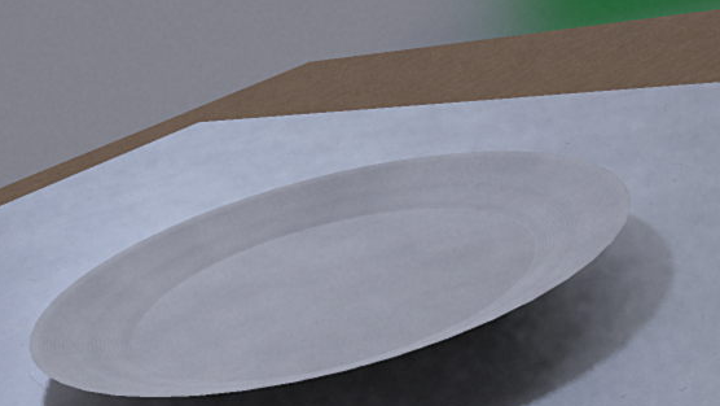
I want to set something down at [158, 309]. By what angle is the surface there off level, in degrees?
~1 deg
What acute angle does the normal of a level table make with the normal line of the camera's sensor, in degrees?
~74 deg
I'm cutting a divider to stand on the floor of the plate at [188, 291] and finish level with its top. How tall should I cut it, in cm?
~1.4 cm
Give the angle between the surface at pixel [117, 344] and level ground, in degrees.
~21 deg
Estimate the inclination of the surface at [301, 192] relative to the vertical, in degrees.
~66 deg
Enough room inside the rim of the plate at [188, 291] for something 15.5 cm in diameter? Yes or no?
yes
